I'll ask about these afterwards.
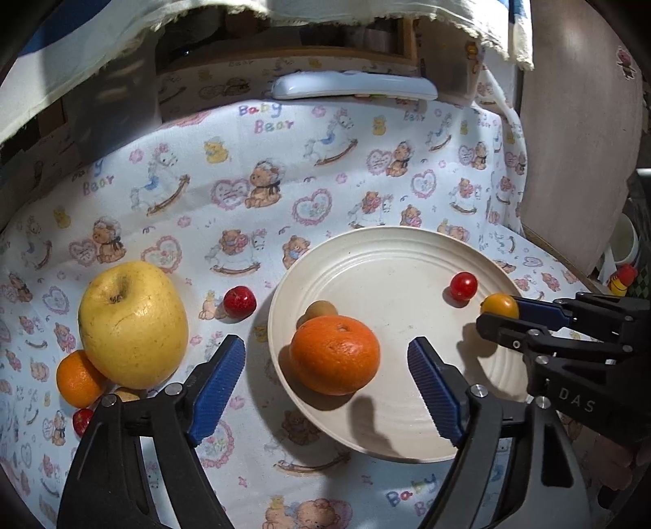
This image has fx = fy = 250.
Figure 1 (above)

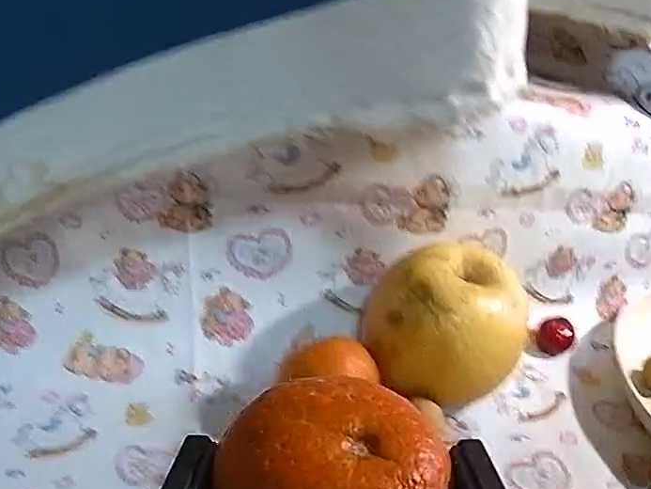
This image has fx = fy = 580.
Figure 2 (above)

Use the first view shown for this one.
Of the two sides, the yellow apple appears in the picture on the left.
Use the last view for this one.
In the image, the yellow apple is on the right.
